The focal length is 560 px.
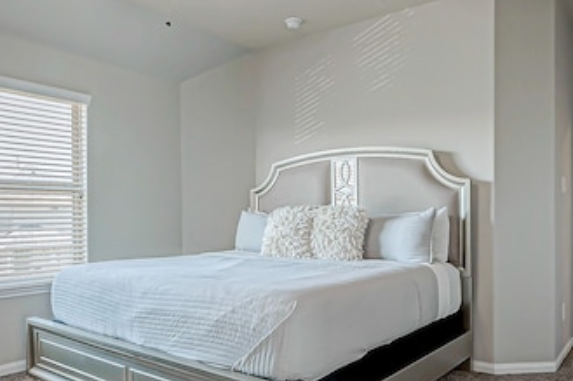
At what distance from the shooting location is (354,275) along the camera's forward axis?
3.05m

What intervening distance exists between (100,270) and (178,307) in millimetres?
803

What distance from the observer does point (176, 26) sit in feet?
14.5

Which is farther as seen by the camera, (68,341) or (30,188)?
(30,188)

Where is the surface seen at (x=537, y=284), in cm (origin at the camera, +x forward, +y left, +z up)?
(426, -169, -63)

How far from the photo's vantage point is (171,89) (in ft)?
17.3

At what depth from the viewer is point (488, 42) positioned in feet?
13.6

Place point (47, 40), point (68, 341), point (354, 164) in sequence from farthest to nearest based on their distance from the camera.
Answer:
1. point (354, 164)
2. point (47, 40)
3. point (68, 341)

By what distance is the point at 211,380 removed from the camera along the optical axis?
2.47 meters

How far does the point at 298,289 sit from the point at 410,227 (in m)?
1.69

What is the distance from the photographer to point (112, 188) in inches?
182

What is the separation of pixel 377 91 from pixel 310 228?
1313 mm

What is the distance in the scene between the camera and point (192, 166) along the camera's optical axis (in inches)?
214

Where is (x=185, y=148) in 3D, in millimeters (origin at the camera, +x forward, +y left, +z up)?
(5409, 1002, 414)

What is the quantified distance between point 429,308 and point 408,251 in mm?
507

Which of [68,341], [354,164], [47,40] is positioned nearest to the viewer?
[68,341]

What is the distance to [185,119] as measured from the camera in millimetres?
5392

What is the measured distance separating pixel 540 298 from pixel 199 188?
9.61ft

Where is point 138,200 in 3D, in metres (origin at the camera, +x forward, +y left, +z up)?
(4.92, 1.34, -0.09)

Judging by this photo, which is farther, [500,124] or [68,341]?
[500,124]

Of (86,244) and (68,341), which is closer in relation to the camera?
(68,341)

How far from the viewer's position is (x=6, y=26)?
3600 millimetres

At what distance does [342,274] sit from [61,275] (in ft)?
5.45
